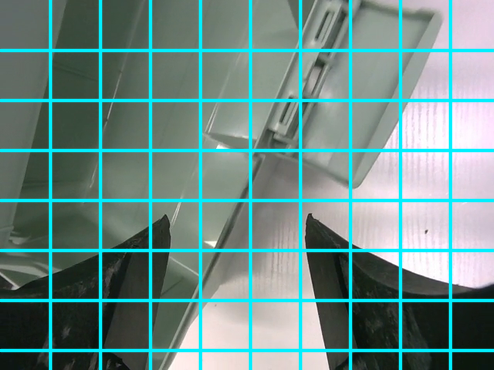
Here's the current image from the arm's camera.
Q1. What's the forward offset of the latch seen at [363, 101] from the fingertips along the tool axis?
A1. Something like 1.9 in.

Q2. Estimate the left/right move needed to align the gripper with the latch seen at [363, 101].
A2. I'd say 2.5 in right.

